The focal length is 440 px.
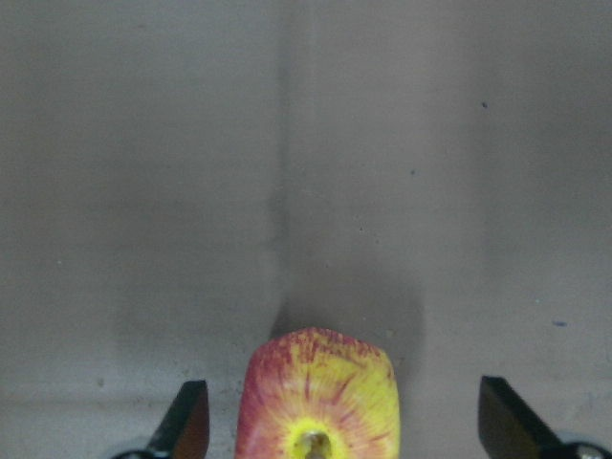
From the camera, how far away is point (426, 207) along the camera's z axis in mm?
216

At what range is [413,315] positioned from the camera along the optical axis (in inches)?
8.46

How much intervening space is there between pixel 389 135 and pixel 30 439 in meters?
0.23

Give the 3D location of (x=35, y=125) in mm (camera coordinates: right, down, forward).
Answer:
(-131, -50, 214)

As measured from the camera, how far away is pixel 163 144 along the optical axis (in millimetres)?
214

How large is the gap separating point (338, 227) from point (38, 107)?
15.6cm

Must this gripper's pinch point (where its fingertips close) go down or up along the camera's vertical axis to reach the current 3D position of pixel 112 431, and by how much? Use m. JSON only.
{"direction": "down", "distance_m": 0.039}

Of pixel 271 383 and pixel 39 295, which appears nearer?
pixel 271 383

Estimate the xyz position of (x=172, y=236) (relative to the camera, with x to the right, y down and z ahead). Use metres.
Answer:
(-0.065, 0.003, 0.214)

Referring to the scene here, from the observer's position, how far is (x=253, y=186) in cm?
21.5

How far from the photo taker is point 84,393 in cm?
21.2

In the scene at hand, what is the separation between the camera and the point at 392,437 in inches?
5.85

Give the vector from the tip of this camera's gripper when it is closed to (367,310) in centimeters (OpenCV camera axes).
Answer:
(1.7, -1.9, 5.4)

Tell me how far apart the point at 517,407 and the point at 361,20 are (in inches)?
7.14

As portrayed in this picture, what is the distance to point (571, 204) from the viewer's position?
8.58 inches

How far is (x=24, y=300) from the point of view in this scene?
0.21 meters

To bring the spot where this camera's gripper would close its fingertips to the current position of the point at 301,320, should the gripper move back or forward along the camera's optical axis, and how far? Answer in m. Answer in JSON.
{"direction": "forward", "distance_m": 0.054}

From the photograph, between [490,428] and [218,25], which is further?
[218,25]

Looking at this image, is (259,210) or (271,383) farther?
(259,210)

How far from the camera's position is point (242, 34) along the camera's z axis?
216 mm

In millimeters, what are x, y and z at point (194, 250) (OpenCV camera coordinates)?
(-54, 10, 214)

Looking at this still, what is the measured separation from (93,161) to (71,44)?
0.189 feet

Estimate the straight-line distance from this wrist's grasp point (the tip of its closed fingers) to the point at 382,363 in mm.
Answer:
19

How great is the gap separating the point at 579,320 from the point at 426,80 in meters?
0.14

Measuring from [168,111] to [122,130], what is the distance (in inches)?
0.94
